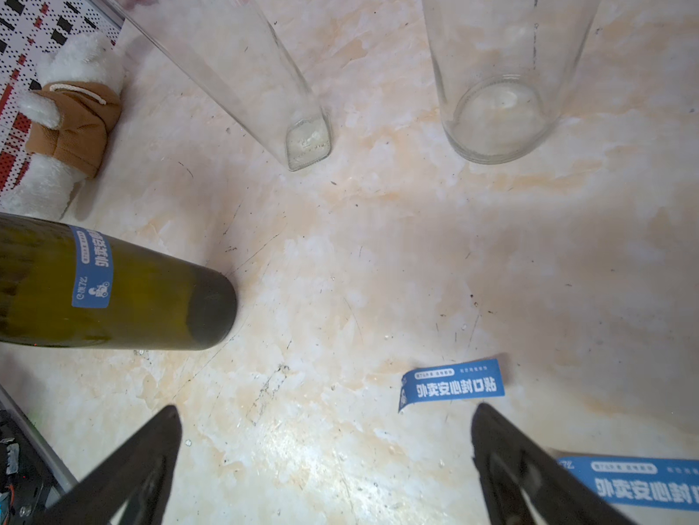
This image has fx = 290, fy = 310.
Input: gripper to the blue label: go left or go right?
a) right
b) left
Output: b
Input: Is the blue label beyond where the jaws end up after a 40 millimeters advance along their pointing direction?
a) No
b) Yes
Output: b
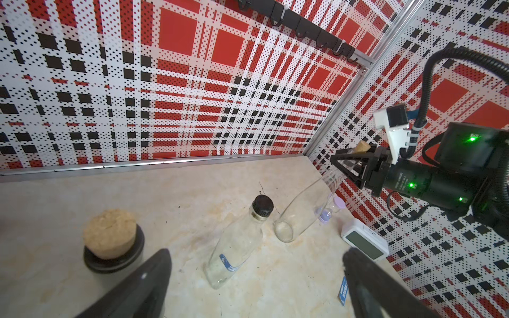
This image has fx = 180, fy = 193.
Input: gripper to the blue label at <228, 265>: go left or go right?
a) left
b) right
Output: a
Input: Is the blue label at <228, 265> beyond where the jaws end up after a 200 millimeters advance along their pointing direction?
a) No
b) Yes
Output: a
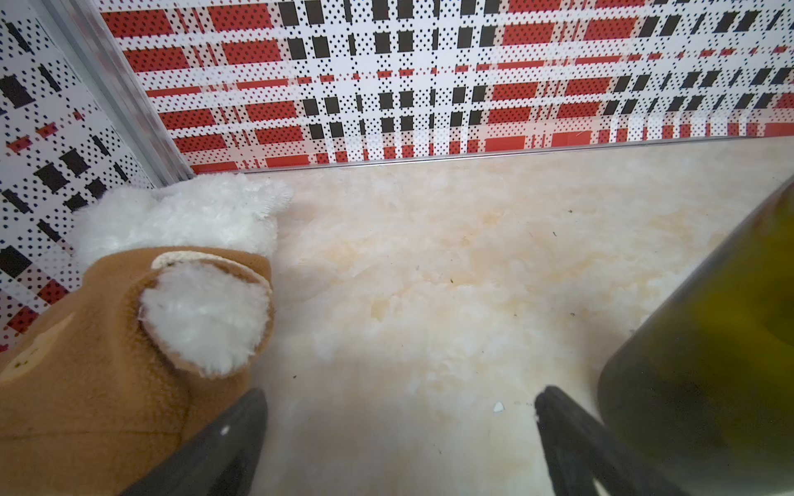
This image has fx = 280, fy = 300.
Input: gripper to the corked green wine bottle at <708, 343>: go left or go right?
a) right
b) left
Output: a
Input: Is the corked green wine bottle at <708, 343> beyond where the jaws end up after a 10 millimeters advance along their pointing direction?
a) No
b) Yes
Output: b
